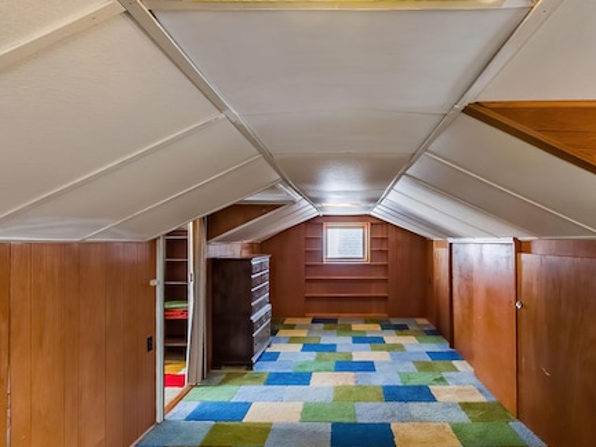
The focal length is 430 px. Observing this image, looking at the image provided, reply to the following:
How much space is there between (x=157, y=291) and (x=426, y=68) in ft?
10.1

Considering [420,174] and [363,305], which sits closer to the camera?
[420,174]

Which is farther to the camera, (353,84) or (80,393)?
(80,393)

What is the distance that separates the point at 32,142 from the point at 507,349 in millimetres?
3648

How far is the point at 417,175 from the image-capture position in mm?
2804

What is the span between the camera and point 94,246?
109 inches

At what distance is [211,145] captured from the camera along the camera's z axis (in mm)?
1928

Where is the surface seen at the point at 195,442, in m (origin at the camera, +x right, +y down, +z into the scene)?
(-0.75, 1.62, 3.20)

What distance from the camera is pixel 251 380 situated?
4561 mm

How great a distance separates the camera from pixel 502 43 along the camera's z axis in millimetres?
1021

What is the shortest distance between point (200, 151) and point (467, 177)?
141 cm

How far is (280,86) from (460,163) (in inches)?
45.9

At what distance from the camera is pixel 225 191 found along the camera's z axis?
2.94m

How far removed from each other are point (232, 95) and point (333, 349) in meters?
4.87

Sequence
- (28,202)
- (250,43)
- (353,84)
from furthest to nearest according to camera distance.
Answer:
(28,202), (353,84), (250,43)

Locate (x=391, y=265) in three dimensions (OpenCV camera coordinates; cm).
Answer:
(178, 80, 790)

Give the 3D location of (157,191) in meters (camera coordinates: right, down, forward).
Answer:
(-0.71, -0.16, 2.30)

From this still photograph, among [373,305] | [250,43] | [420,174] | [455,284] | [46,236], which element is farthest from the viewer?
[373,305]

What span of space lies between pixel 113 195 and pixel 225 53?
1.19m

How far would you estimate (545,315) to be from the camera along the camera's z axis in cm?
286

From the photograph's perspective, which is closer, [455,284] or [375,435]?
[375,435]

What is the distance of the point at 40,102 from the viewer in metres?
1.13

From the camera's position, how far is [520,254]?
10.8ft
